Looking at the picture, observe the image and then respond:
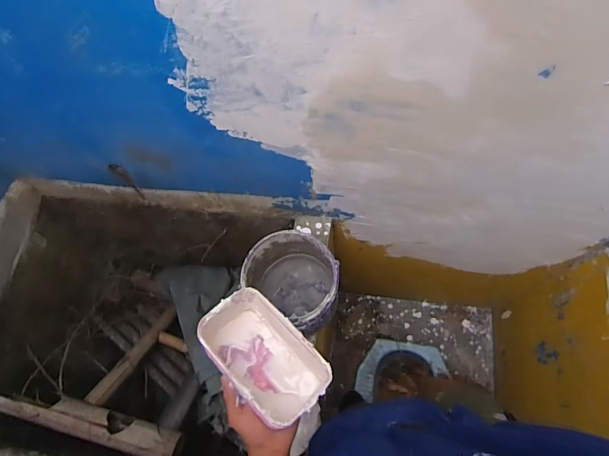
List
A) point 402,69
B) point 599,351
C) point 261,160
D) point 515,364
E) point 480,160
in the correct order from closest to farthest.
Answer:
point 402,69 < point 480,160 < point 261,160 < point 599,351 < point 515,364

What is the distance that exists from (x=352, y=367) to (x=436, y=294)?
0.468 meters

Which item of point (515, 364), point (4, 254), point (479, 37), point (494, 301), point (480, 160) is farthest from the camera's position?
point (494, 301)

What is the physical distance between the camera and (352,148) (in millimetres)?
676

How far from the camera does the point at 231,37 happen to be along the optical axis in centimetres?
49.8

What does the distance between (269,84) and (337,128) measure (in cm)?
13.6

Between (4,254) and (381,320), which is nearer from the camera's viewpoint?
(4,254)

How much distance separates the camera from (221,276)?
129.9 cm

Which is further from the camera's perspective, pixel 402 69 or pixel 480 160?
pixel 480 160

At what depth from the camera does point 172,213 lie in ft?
3.597

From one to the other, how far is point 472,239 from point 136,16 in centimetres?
86.7

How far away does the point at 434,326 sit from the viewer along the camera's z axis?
157.2 centimetres

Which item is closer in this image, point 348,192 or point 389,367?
point 348,192

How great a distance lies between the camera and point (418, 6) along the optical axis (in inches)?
16.65

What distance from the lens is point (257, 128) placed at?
2.199ft

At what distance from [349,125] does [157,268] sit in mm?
1248

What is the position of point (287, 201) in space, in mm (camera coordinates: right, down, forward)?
(-41, -66, 925)

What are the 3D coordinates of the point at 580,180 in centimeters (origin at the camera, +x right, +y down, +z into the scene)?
(48.1, -8.4, 66.2)

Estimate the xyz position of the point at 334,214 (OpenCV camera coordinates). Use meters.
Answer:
(0.075, -0.033, 0.950)

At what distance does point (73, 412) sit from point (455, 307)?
1375 millimetres

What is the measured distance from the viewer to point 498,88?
1.658 feet

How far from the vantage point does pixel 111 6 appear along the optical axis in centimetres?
48.8

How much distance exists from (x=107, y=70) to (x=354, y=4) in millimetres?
401
